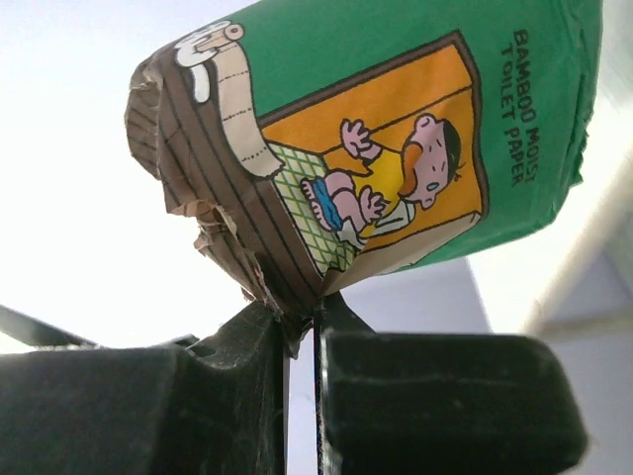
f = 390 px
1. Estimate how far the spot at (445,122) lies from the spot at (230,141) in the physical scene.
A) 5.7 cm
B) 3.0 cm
A
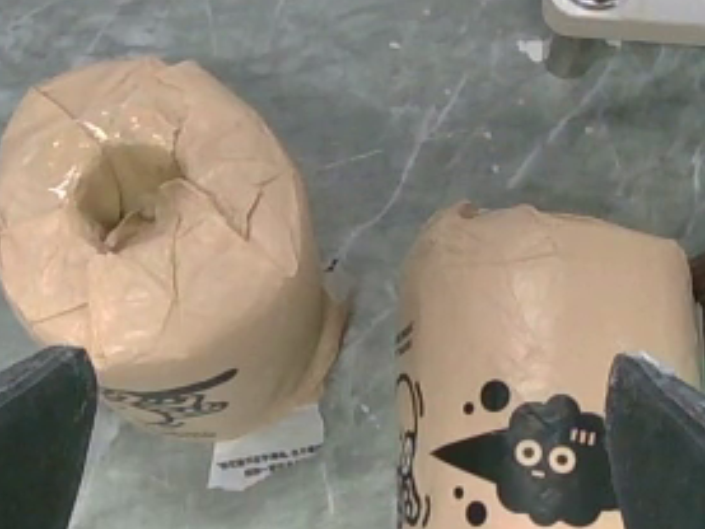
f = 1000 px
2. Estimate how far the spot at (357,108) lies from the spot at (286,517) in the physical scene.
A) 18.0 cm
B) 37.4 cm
A
